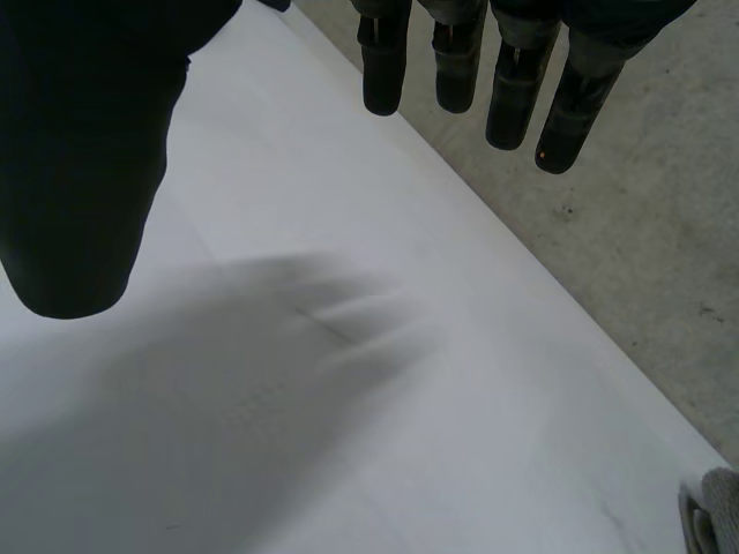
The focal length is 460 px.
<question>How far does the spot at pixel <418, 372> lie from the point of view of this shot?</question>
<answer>246 millimetres</answer>
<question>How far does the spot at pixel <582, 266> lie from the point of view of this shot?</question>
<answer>624 millimetres</answer>
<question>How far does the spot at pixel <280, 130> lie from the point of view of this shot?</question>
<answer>352 millimetres</answer>
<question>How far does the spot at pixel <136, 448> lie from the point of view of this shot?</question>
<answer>128 millimetres</answer>
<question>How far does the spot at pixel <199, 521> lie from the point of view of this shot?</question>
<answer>125 millimetres</answer>
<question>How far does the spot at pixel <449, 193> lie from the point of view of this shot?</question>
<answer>572 millimetres</answer>
